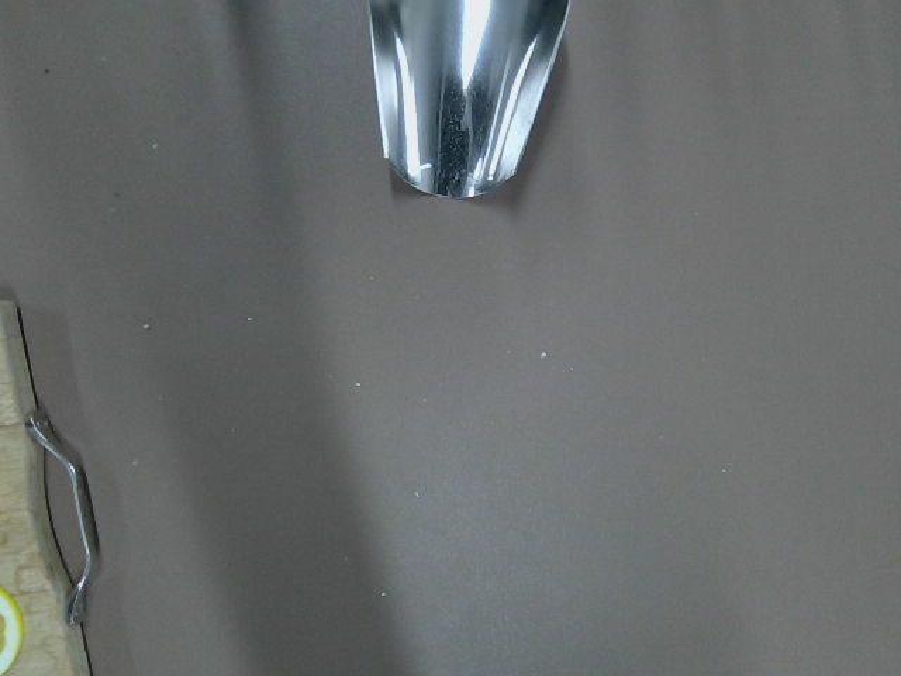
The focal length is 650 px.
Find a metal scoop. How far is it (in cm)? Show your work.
Location: (465, 85)
Opposite edges: (376, 99), (542, 99)
Apparent size = 542 - 376 = 166 px
Physical size ≈ 8.2 cm
Depth = focal length * physical size / apparent size = 650 * 8.2 / 166 = 32.1 cm
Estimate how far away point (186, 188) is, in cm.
34.4
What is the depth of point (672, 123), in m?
0.348
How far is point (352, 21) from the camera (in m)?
0.341
